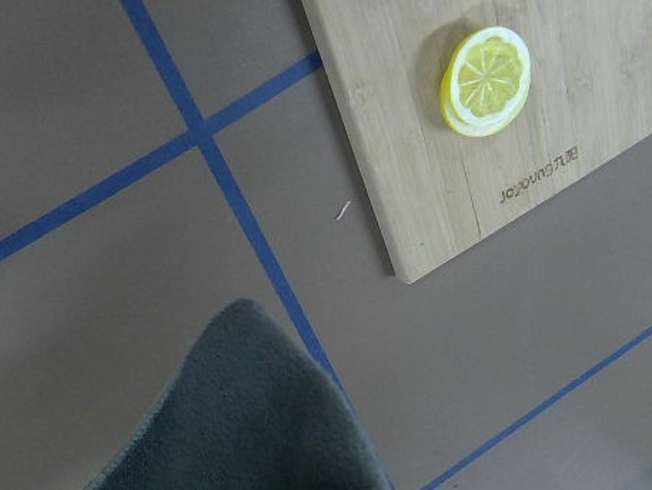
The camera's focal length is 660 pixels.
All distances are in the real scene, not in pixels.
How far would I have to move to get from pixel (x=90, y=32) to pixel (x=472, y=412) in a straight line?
around 43.0 cm
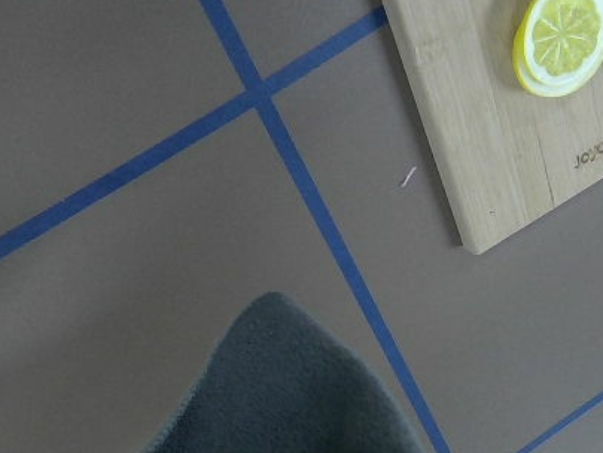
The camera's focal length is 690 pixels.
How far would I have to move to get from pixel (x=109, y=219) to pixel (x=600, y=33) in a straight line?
around 29.3 cm
